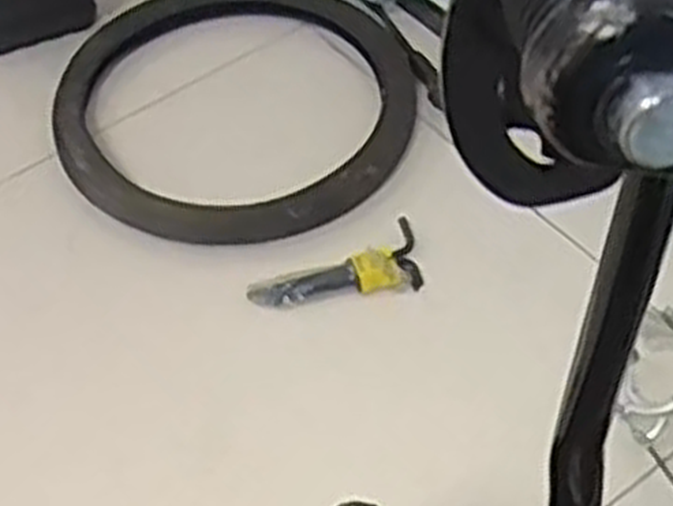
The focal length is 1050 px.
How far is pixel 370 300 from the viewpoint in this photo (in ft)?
4.071

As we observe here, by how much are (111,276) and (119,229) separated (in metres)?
0.057

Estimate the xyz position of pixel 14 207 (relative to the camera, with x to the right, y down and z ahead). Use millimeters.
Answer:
(-404, -56, 1298)

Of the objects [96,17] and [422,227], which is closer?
[422,227]

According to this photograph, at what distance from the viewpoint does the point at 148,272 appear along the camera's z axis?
1233mm

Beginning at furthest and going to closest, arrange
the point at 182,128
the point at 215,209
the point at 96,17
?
the point at 96,17, the point at 182,128, the point at 215,209

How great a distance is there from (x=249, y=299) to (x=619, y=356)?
2.884 ft

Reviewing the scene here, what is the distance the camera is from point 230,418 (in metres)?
1.276

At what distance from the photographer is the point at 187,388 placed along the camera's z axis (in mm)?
1265

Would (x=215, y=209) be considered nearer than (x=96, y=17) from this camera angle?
Yes

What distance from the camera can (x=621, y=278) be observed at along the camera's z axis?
0.358 m

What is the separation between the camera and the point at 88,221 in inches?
49.21

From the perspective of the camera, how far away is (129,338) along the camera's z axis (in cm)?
125.8

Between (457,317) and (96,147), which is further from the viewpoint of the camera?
(96,147)

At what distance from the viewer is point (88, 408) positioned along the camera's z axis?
1.276 metres

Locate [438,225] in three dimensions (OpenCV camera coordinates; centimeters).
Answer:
(12.2, -3.3, 126.5)

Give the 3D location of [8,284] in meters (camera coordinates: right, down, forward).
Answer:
(-0.400, 0.039, 1.265)

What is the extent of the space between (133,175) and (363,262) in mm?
349

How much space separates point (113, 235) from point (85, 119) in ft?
0.761

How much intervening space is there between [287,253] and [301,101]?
238 millimetres

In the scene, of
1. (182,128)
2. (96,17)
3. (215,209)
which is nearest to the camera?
(215,209)

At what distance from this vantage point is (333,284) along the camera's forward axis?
4.050 feet

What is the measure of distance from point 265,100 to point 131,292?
317mm
